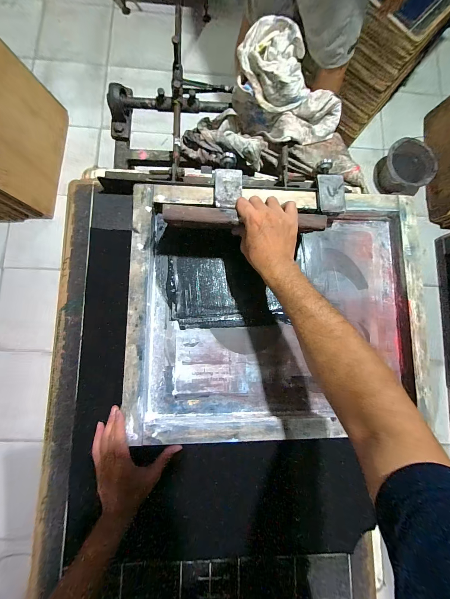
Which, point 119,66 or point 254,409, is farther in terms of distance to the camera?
point 119,66

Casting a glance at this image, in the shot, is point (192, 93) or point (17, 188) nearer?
point (192, 93)

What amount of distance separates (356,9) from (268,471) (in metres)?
1.323

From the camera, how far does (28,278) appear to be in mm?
1273

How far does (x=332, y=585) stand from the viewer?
0.431 m

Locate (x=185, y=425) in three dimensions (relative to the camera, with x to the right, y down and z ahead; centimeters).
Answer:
(-6.8, 21.8, 42.0)

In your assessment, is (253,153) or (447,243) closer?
(253,153)

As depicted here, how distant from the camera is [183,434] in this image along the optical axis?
1.365 feet

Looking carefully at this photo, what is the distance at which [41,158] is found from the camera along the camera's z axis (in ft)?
3.905

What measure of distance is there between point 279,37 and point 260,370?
2.089 ft

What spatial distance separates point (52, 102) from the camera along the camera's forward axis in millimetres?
1225

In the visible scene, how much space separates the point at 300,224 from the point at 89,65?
5.892ft

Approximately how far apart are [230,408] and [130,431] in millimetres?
178

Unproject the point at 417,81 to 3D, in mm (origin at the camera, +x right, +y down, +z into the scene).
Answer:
(1262, -1428, 1595)

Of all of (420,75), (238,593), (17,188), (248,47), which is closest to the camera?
(238,593)

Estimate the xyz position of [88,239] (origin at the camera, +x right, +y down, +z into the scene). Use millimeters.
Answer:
(-272, -119, 484)

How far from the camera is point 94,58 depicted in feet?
4.545

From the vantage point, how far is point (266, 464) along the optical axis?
514mm

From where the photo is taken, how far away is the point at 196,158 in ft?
1.756

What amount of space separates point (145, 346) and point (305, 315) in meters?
0.279

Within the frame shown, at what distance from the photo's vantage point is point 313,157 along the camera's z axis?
0.516m

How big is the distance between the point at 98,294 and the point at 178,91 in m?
0.436

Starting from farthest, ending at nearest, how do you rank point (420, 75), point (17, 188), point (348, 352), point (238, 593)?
point (420, 75) > point (17, 188) > point (238, 593) > point (348, 352)
